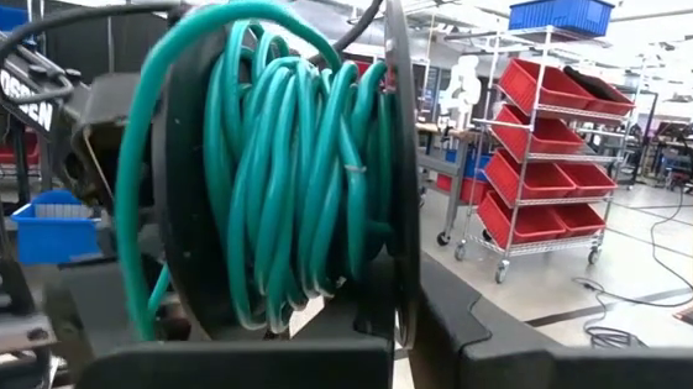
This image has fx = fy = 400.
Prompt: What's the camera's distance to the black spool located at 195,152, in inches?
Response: about 3.7 in

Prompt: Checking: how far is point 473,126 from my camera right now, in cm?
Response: about 318.6 cm

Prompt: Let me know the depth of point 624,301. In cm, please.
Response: about 267.8 cm

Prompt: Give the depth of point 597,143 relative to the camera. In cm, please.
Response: about 333.9 cm

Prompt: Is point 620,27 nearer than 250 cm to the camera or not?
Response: no

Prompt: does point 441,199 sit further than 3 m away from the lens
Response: yes

